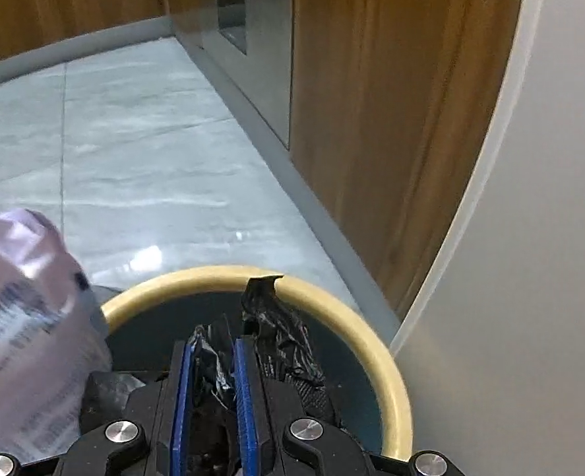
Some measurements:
- The spot at (111, 41) is further than the spot at (270, 80) by how much? Tell me briefly.
- That's about 643 mm.
- How far is the spot at (32, 150) from where the picture was taken? Tell me briefly.
- About 881 mm from the camera.
- Could you work out the distance between the spot at (68, 86) and the spot at (32, 150)? Tell me briefly.
- ~387 mm
